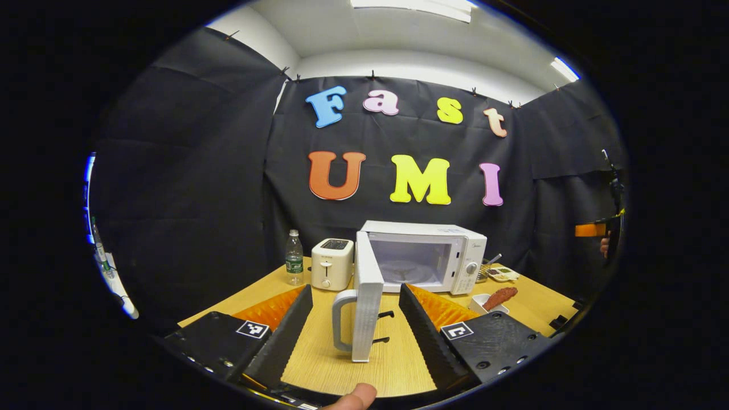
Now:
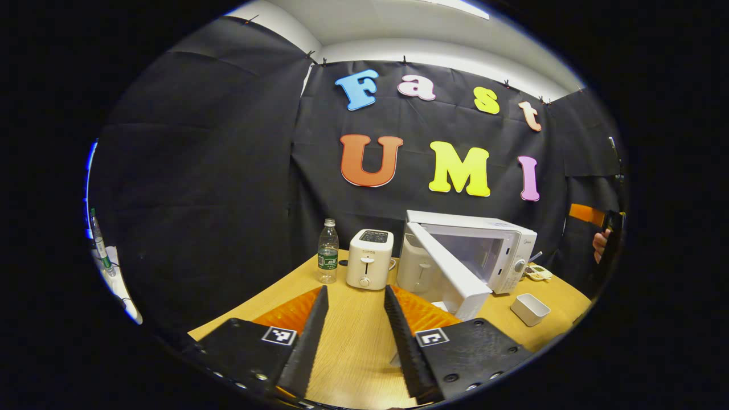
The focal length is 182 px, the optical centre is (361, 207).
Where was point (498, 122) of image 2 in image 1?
[460, 131]
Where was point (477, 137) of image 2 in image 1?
[438, 148]
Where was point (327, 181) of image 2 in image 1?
[297, 195]
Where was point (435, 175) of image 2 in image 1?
[396, 186]
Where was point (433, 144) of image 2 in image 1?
[394, 158]
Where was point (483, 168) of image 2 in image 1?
[443, 177]
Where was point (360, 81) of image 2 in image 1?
[328, 98]
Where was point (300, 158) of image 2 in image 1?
[272, 174]
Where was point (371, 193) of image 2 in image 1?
[337, 206]
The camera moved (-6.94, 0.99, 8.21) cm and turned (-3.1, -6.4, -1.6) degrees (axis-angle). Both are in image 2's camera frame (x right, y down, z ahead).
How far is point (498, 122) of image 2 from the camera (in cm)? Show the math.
Same point in image 1: (460, 131)
Lens distortion: too large to triangulate
Depth ≈ 69.1 cm
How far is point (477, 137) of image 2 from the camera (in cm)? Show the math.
Same point in image 1: (438, 148)
Lens distortion: too large to triangulate
Depth ≈ 73.9 cm
